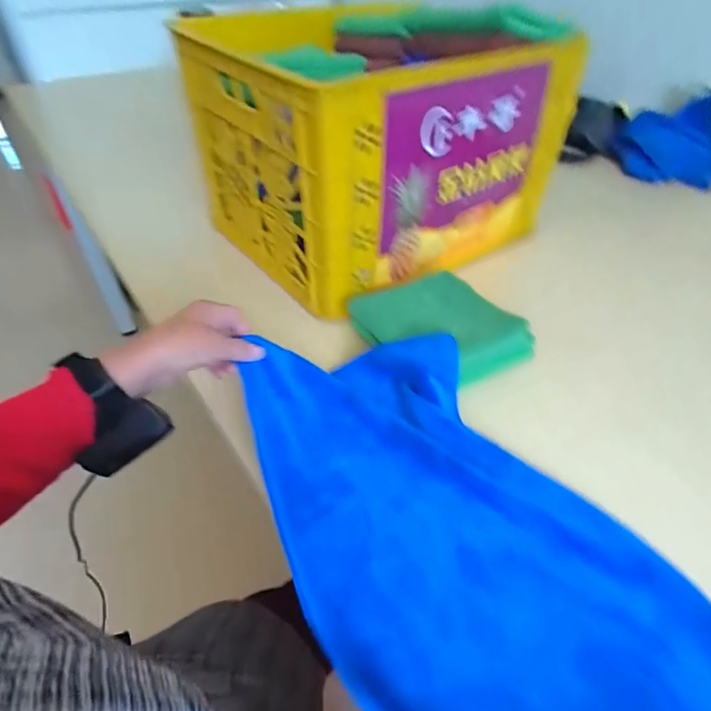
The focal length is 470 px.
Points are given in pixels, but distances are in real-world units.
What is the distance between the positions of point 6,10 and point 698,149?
199.9 centimetres

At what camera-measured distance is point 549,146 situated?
2.422ft

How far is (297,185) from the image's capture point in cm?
57.4

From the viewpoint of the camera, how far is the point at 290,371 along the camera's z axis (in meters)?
0.496

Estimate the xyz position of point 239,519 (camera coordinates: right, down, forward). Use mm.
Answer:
(-171, 242, 682)

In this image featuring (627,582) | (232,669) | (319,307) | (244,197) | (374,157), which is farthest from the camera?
(244,197)

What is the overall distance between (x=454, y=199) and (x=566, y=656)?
1.830 ft

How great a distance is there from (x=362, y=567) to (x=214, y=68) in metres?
0.672

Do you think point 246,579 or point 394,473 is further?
point 246,579

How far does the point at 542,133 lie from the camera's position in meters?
0.702

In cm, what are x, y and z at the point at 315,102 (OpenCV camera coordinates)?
(-3.8, -23.9, 45.7)

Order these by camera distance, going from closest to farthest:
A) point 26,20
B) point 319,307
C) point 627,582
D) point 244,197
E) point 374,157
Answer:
point 627,582 < point 374,157 < point 319,307 < point 244,197 < point 26,20

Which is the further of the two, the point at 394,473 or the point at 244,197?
the point at 244,197

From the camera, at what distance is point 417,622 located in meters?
0.362

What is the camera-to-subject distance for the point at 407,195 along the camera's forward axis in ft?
1.938

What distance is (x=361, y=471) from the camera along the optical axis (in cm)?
45.4

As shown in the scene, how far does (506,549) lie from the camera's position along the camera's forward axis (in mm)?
404

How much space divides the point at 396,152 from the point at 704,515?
1.772 feet

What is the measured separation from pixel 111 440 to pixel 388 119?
43.9 centimetres

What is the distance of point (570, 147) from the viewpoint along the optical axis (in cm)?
125.2

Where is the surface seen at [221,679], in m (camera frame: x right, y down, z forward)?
(-0.127, 0.306, 0.432)

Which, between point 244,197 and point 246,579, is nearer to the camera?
point 246,579

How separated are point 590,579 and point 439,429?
7.26 inches
